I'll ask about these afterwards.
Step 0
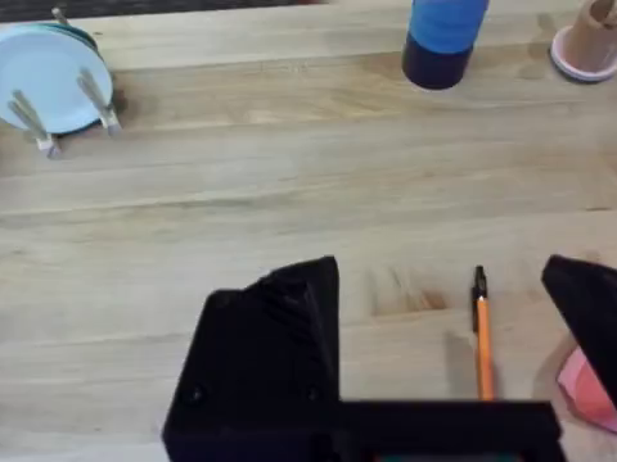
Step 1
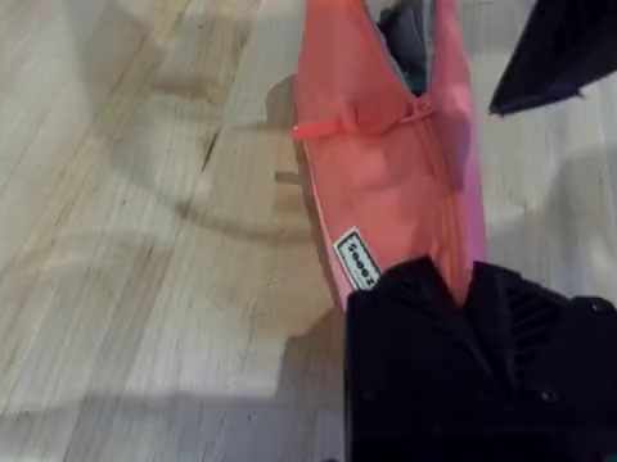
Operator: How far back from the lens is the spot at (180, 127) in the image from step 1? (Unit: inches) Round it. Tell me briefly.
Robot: Somewhere near 11in.
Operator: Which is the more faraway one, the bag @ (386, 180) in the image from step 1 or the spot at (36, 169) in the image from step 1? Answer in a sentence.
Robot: My answer is the spot at (36, 169) in the image from step 1.
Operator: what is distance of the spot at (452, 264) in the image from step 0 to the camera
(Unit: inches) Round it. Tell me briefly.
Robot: Depth: 18in.
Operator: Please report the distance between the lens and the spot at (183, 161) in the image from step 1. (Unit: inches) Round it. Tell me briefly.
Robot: Somewhere near 11in.
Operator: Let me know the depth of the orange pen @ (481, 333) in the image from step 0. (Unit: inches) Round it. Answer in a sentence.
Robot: The depth is 16in.
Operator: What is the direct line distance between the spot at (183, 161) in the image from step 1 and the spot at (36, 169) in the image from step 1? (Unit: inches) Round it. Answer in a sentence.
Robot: They're about 3in apart.
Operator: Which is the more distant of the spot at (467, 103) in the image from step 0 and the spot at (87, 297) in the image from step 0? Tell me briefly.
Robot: Probably the spot at (467, 103) in the image from step 0.
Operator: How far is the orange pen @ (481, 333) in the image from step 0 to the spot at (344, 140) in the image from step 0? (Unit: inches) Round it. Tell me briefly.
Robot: Approximately 10in.
